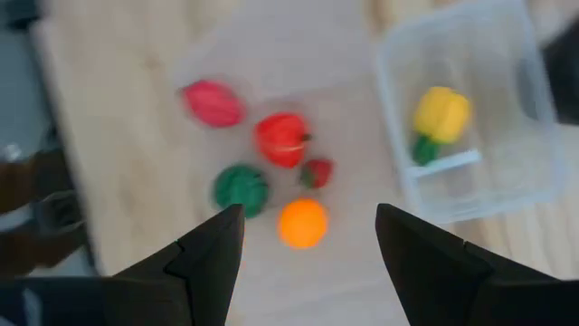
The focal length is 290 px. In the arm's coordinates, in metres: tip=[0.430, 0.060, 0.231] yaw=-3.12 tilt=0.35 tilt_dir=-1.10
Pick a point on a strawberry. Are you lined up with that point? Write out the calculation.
Strawberry: pixel (316, 172)
Where the gripper would land: (327, 173)
Error right in the image: about -0.013 m
Error up in the image: about 0.000 m
Image right, in the arm's axes = (cos(yaw), sin(yaw)) = (cos(-3.12), sin(-3.12)) = (-1.000, -0.022)
Image up, in the arm's axes = (-sin(yaw), cos(yaw)) = (0.022, -1.000)
Move = error right * image right + error up * image up = -0.013 * (-1.000, -0.022) + 0.000 * (0.022, -1.000) = (0.013, 0.000) m
Target = tip + move = (0.430, 0.060) + (0.013, 0.000) = (0.443, 0.060) m
Distance to move = sqrt(0.013^2 + 0.000^2) = 0.013 m
Lined up (within 0.02 m)? 0.013 < 0.02, so yes
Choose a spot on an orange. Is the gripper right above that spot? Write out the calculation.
Orange: pixel (303, 223)
Where the gripper would land: (327, 173)
Error right in the image: about -0.024 m
Error up in the image: about -0.051 m
Image right, in the arm's axes = (cos(yaw), sin(yaw)) = (cos(-3.12), sin(-3.12)) = (-1.000, -0.022)
Image up, in the arm's axes = (-sin(yaw), cos(yaw)) = (0.022, -1.000)
Move = error right * image right + error up * image up = -0.024 * (-1.000, -0.022) + (-0.051) * (0.022, -1.000) = (0.023, 0.052) m
Target = tip + move = (0.430, 0.060) + (0.023, 0.052) = (0.453, 0.112) m
Distance to move = sqrt(0.023^2 + 0.052^2) = 0.057 m
Lined up (within 0.02 m)? 0.057 >= 0.02, so no
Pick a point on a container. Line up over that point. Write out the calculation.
Container: pixel (507, 185)
Where the gripper would land: (327, 173)
Error right in the image: about 0.196 m
Error up in the image: about -0.013 m
Image right, in the arm's axes = (cos(yaw), sin(yaw)) = (cos(-3.12), sin(-3.12)) = (-1.000, -0.022)
Image up, in the arm's axes = (-sin(yaw), cos(yaw)) = (0.022, -1.000)
Move = error right * image right + error up * image up = 0.196 * (-1.000, -0.022) + (-0.013) * (0.022, -1.000) = (-0.196, 0.009) m
Target = tip + move = (0.430, 0.060) + (-0.196, 0.009) = (0.234, 0.069) m
Distance to move = sqrt((-0.196)^2 + 0.009^2) = 0.196 m
Lined up to begin with (within 0.02 m)? 0.196 >= 0.02, so no
